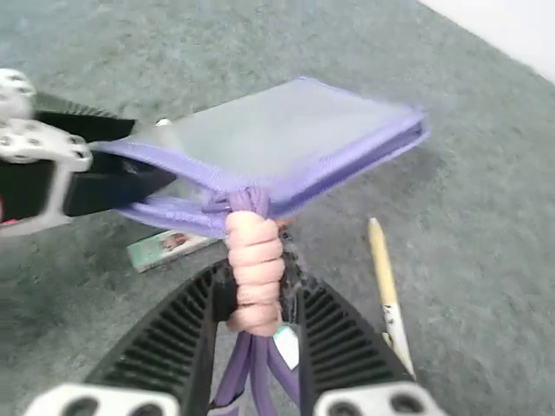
in the picture how much farther away the surface at <178, 240> is than the surface at <306, 353>
7.1 inches
Please report the distance between the lens and the surface at <243, 243>.
4.8 inches
Is the camera closer to the surface at <11, 39> than to the yellow pencil located at <385, 277>?
No
How much distance lies between the yellow pencil located at <385, 277> and the surface at <178, 240>, point to point?
6.0 inches
Estimate depth: the surface at <527, 61>.
16.6 inches
What distance is the surface at <312, 248> from the camera at?
11.8 inches
The surface at <93, 224> is how far from the camera?
11.1 inches
distance the surface at <312, 248> and the surface at <11, 39>
13.2 inches
